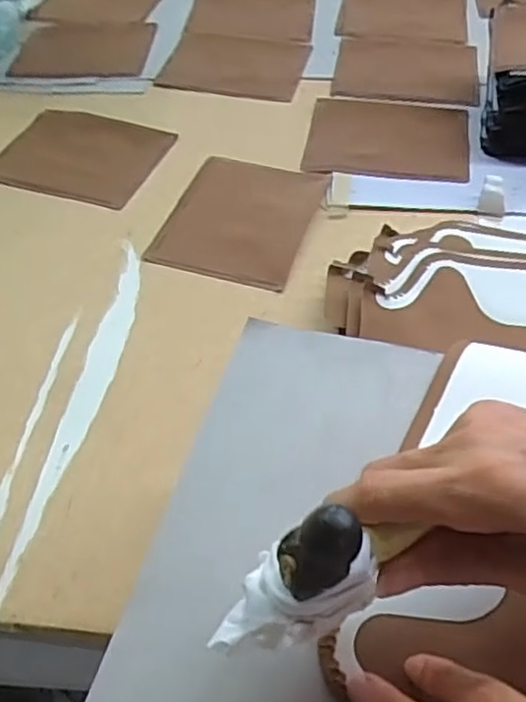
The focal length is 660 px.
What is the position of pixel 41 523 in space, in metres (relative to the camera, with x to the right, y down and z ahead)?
(-0.154, 0.120, 0.460)

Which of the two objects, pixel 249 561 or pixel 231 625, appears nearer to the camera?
pixel 231 625

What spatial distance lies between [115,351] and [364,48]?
24.46 inches

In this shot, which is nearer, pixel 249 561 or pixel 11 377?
pixel 249 561

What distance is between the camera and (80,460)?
500mm

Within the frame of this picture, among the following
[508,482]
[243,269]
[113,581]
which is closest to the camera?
[508,482]

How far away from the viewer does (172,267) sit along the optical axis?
2.101 feet

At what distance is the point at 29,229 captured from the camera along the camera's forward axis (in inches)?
26.52

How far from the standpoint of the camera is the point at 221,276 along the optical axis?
0.637 meters

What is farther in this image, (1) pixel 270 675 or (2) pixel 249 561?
(2) pixel 249 561

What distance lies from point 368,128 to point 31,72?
1.701 feet

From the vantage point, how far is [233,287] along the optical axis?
0.626 m

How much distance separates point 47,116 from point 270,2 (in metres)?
0.396

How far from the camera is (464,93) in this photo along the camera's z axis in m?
0.875

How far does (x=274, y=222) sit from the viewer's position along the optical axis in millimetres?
682

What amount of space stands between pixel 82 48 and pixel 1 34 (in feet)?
0.369

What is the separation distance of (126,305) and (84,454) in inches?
6.17

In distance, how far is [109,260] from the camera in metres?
0.658

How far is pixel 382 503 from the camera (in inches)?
9.41

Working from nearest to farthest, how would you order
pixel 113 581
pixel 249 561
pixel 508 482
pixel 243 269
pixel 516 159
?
pixel 508 482 → pixel 249 561 → pixel 113 581 → pixel 243 269 → pixel 516 159

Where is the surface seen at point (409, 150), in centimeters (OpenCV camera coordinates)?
(16.8, -23.0, 76.5)

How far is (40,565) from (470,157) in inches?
24.08

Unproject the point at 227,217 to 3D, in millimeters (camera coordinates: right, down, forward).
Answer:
(-37, -136, 676)
